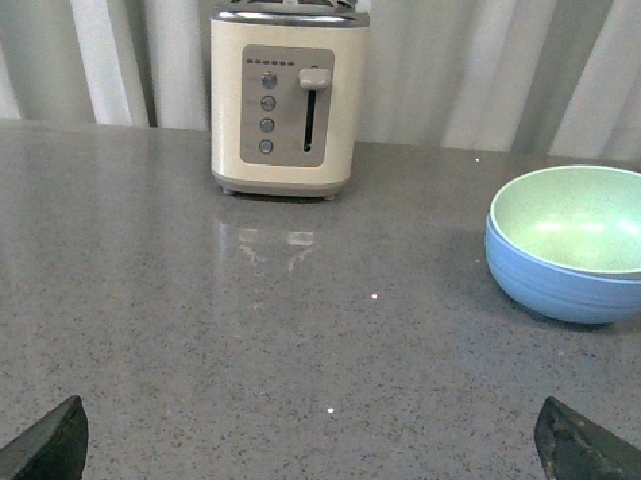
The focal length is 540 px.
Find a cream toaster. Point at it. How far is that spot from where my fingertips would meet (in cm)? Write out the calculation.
Where the fingertips would meet: pixel (303, 416), depth ~ 10.2 cm
Cream toaster: pixel (288, 53), depth ~ 50.3 cm
Forward = object depth - fingertip depth = 50.3 - 10.2 = 40.1 cm
Right of the fingertips ~ 2.1 cm
Down from the fingertips ~ -25.6 cm
Straight-line distance = sqrt(forward**2 + right**2 + down**2) = sqrt(40.1**2 + 2.1**2 + (-25.6)**2) = 47.6 cm
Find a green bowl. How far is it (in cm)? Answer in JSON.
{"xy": [605, 221], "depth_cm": 44.3}
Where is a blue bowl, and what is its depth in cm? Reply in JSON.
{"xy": [563, 294], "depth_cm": 37.6}
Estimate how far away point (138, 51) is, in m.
0.788
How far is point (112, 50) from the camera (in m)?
0.757
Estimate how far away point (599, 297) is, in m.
0.368
